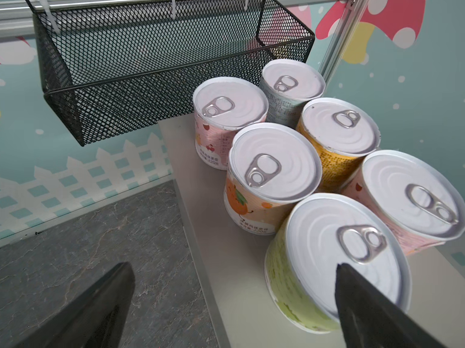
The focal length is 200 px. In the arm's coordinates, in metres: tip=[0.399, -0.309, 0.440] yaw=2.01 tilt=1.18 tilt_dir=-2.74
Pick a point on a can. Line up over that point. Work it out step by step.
Can: at (231, 103)
Going straight down, the gripper lands at: (221, 304)
Gap right in the picture ≈ 0.004 m
Gap up in the picture ≈ 0.147 m
Picture right, in the arm's axes = (cos(yaw), sin(yaw)) = (cos(2.01), sin(2.01)) = (-0.425, 0.905)
Picture up, in the arm's axes = (-sin(yaw), cos(yaw)) = (-0.905, -0.425)
Move = gap right × picture right + gap up × picture up = 0.004 × (-0.425, 0.905) + 0.147 × (-0.905, -0.425) = (-0.135, -0.059) m
Goal = tip + move = (0.399, -0.309) + (-0.135, -0.059) = (0.264, -0.368) m
Distance to move = √((-0.135)² + (-0.059)²) = 0.147 m
Lined up before moving (within 0.02 m)? 0.147 ≥ 0.02, so no
